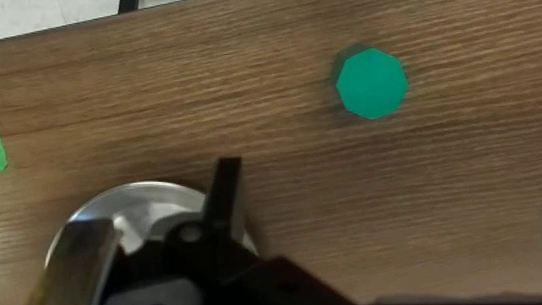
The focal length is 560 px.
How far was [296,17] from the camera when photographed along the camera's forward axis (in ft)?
1.147

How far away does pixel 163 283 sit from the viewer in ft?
0.369

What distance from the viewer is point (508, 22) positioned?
1.134 feet

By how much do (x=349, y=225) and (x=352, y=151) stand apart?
5.1cm

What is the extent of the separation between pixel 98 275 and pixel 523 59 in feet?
1.065

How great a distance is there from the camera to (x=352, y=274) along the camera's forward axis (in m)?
0.387

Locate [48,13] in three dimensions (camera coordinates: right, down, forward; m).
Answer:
(-0.423, -0.266, 1.078)

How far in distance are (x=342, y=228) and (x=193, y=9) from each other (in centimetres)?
17.3

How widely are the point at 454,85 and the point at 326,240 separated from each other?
0.134m

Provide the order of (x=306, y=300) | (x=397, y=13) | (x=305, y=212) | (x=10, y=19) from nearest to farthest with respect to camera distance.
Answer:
(x=306, y=300) → (x=397, y=13) → (x=305, y=212) → (x=10, y=19)

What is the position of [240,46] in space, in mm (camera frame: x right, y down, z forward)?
(-19, -68, 354)

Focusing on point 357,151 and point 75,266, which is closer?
point 75,266

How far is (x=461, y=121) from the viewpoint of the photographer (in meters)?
0.363

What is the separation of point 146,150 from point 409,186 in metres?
0.175

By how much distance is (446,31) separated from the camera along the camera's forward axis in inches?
13.74

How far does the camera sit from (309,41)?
0.353m

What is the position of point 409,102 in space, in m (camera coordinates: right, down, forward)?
(0.090, -0.033, 0.360)

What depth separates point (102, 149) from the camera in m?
0.372

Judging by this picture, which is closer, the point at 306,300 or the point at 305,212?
the point at 306,300

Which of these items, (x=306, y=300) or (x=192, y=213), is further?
(x=192, y=213)

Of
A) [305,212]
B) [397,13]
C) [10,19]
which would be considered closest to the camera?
[397,13]

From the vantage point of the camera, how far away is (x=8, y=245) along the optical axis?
0.392m

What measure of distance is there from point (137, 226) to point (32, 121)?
0.095m
